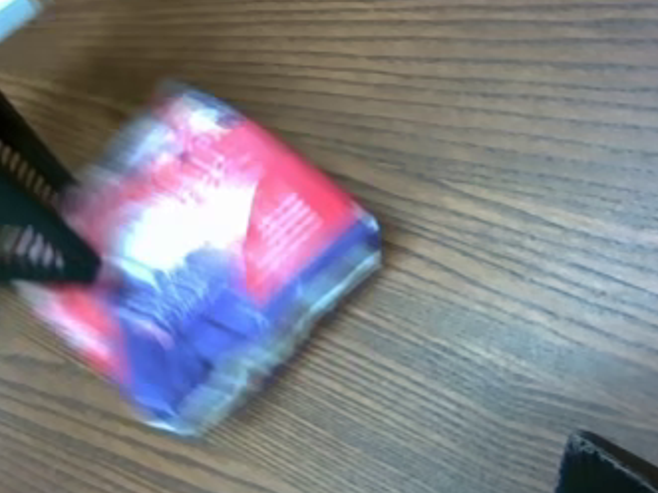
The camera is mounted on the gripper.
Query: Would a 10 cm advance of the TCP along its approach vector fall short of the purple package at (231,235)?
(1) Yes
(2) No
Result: (1)
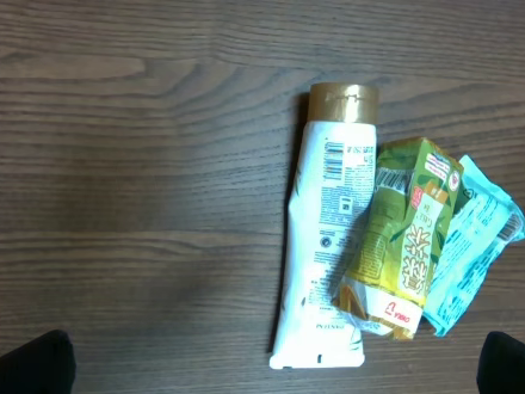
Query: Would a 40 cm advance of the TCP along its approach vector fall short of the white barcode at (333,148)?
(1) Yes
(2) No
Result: (2)
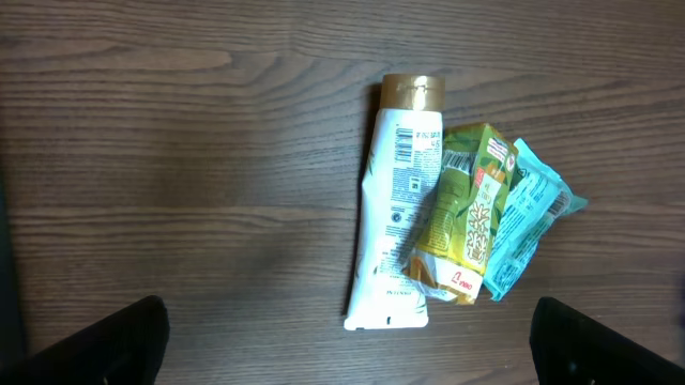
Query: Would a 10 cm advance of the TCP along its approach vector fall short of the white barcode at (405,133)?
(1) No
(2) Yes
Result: (2)
